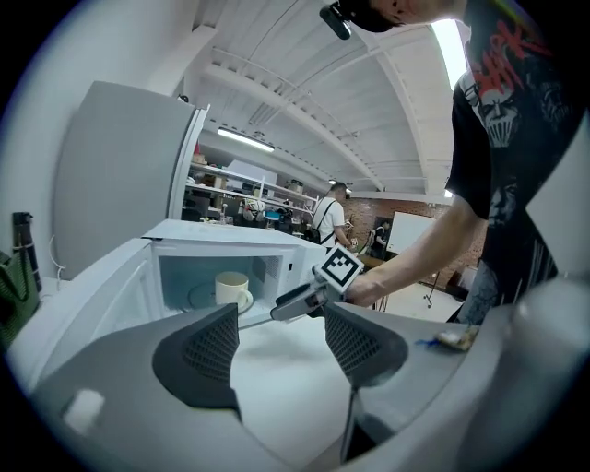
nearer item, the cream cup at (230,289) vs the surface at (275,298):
the cream cup at (230,289)
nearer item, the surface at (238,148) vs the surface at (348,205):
the surface at (238,148)
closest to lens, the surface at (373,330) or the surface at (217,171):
the surface at (373,330)
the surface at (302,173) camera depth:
4.6 meters
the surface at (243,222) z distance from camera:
1.9 meters
